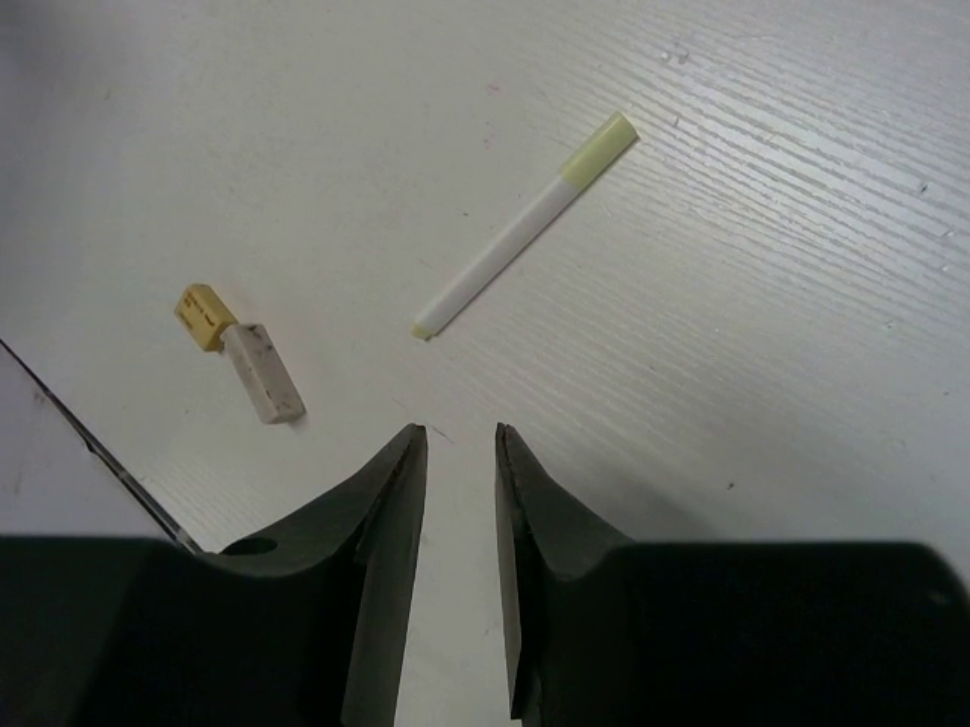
Q: How much left-right adjustment before the fingers are lined up with the white eraser located at column 261, row 370? Tell me briefly.
A: 10.7 cm left or so.
Q: How much reach is still needed along the approach axis to get level with the white eraser located at column 261, row 370? Answer in a sentence.
A: It's 10.6 cm.
